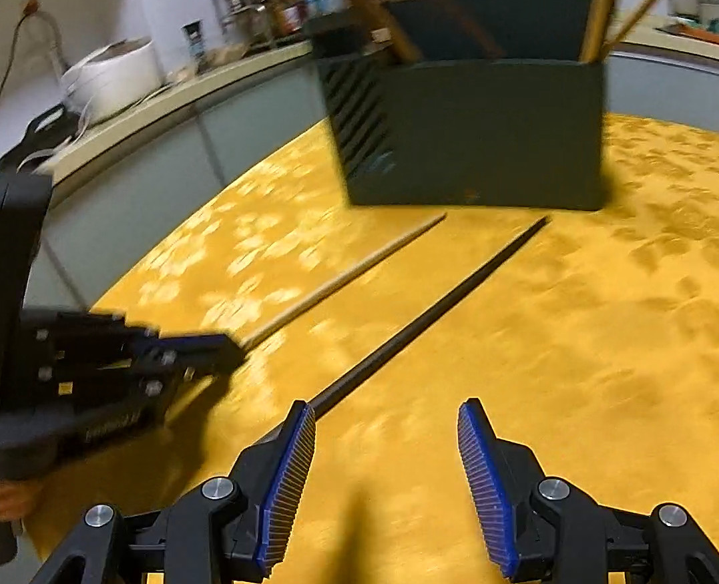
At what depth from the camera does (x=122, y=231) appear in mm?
698

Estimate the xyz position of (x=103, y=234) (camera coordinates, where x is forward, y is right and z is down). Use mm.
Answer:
(662, -482, -113)

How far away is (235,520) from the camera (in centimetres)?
7.3

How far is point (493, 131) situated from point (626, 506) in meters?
0.243

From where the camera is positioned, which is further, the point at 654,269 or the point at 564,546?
the point at 654,269

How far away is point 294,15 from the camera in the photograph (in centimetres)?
125.5

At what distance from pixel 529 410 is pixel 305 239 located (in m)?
0.216

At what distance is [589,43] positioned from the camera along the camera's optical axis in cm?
19.6

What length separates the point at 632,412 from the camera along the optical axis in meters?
0.147

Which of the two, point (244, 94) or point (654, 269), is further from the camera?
point (244, 94)

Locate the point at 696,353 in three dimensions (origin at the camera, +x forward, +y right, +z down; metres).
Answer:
(0.157, 0.172, 0.029)

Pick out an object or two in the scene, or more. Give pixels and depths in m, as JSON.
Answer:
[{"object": "dark chopstick", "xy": [426, 320], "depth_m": 0.220}, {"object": "holder", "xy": [477, 135], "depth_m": 0.267}, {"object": "rice cooker", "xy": [113, 78], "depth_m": 0.840}, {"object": "kitchen counter", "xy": [137, 121], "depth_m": 0.667}, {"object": "pale chopstick", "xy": [344, 278], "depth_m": 0.264}]

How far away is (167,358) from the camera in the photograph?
0.598ft

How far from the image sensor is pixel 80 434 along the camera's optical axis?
0.389 feet

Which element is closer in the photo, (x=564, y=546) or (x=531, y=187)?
(x=564, y=546)

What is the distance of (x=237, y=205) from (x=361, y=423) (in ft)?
1.000

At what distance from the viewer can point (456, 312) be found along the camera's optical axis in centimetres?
22.2

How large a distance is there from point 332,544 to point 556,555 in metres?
0.104
